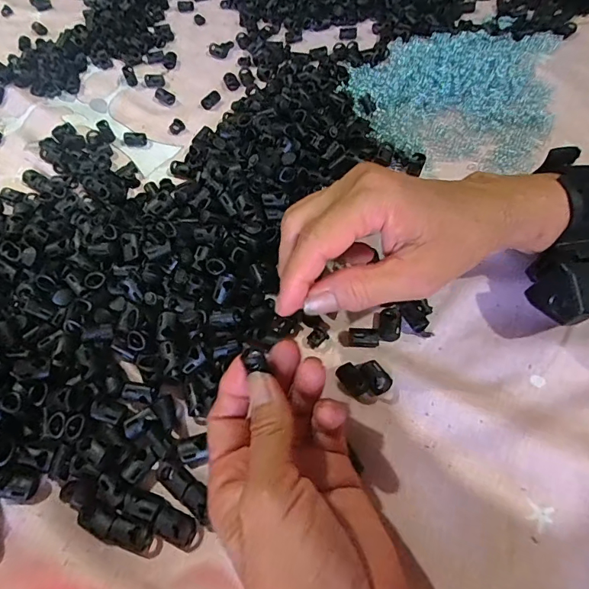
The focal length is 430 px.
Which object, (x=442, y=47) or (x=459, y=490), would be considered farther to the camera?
(x=442, y=47)

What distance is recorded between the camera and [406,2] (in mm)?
442

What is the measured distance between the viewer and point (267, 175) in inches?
12.56

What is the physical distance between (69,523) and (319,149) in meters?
0.29

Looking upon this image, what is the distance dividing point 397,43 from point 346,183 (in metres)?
0.30

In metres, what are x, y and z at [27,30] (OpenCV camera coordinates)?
(-0.324, -0.321, 0.474)

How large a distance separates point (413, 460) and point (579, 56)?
0.43 metres

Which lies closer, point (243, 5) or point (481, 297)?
point (481, 297)

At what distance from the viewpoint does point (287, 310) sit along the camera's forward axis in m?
0.24

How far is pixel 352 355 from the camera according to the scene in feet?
0.94

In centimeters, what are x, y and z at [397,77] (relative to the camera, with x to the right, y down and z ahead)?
(9.9, -21.3, 39.7)

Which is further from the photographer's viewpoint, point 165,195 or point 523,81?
point 523,81

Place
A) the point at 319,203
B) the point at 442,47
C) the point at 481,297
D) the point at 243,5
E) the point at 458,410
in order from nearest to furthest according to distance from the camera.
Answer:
1. the point at 319,203
2. the point at 458,410
3. the point at 481,297
4. the point at 442,47
5. the point at 243,5

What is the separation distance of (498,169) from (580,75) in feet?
0.52

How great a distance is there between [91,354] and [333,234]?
0.17 metres

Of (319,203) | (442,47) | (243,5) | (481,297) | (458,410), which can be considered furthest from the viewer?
(243,5)

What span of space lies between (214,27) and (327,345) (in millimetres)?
415

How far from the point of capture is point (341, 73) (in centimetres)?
40.4

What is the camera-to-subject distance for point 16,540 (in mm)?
239

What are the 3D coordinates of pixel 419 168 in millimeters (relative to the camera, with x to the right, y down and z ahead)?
(102, -106, 346)

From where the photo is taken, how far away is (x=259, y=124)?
13.56 inches

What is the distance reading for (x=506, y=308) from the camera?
0.30 metres

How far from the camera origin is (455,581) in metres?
0.23
